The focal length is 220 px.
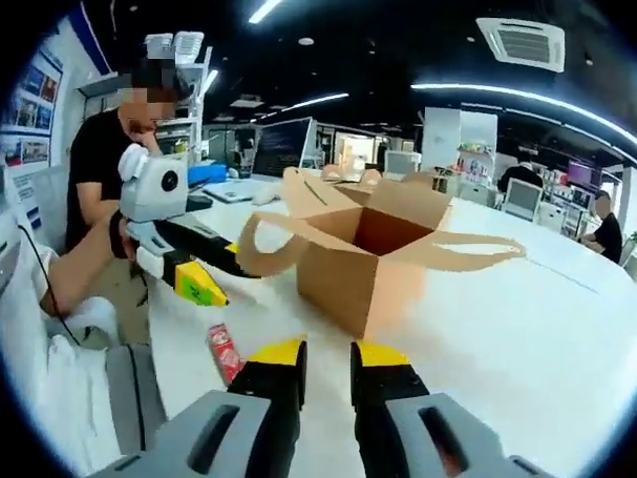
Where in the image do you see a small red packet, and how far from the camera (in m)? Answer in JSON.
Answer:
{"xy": [226, 350], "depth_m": 0.137}

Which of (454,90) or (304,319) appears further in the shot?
(454,90)

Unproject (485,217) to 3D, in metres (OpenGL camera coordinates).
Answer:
(0.572, 0.072, -0.601)

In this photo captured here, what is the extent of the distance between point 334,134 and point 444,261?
5.438 metres

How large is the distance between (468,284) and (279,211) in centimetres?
42.3

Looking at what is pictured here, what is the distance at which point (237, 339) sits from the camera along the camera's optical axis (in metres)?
0.164

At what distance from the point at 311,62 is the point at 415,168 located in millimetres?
2616

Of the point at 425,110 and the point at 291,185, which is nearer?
the point at 291,185

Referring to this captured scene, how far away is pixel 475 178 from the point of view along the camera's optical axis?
2852 millimetres

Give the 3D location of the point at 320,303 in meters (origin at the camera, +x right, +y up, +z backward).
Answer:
(0.002, -0.061, -0.206)

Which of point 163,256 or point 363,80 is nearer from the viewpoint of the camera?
point 163,256

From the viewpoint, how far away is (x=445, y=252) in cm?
12.9

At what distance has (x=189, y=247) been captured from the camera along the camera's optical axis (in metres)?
0.222

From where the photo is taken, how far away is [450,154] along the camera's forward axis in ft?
13.288

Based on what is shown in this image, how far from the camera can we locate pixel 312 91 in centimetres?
433.9

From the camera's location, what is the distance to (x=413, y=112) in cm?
438.4

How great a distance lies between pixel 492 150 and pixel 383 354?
4.203 m

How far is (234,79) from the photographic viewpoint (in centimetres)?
345.2
